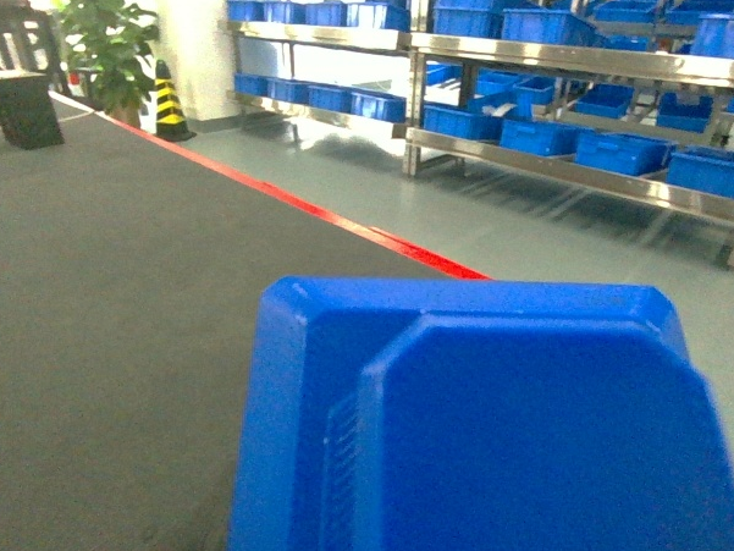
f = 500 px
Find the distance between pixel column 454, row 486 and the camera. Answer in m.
Approximately 0.065 m.
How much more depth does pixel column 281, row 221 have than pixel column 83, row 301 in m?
Approximately 0.204 m.
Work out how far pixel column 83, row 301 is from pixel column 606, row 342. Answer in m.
Approximately 0.567 m.
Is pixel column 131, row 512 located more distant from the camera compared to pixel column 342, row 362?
Yes.
